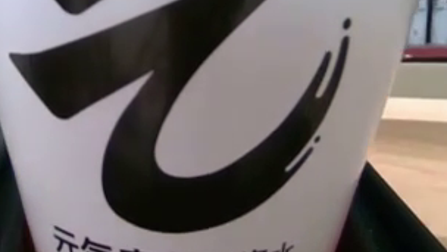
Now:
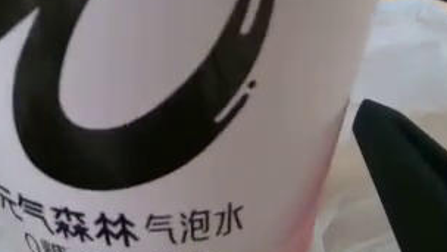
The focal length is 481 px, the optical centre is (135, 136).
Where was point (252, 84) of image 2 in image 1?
moved
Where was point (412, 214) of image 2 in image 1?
on the gripper
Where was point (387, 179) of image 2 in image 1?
on the gripper
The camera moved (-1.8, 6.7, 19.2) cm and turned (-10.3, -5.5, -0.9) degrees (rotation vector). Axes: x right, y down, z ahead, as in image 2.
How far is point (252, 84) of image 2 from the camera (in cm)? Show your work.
In image 1: it moved, so can't triangulate
Depth ≈ 5.8 cm
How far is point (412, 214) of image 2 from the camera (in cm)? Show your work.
In image 1: it moves with the camera, so can't triangulate
Depth ≈ 9.5 cm
